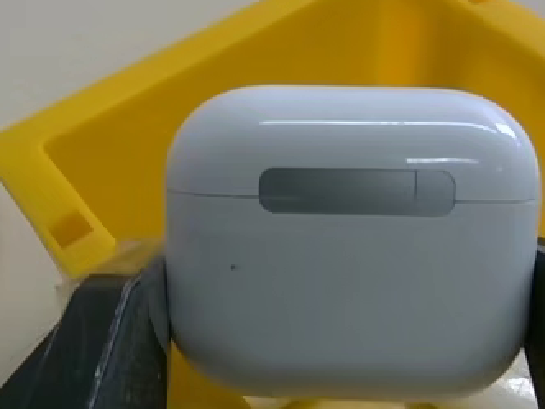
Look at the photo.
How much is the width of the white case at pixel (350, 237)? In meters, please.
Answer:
0.049 m
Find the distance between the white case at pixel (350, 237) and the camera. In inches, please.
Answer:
3.3 in
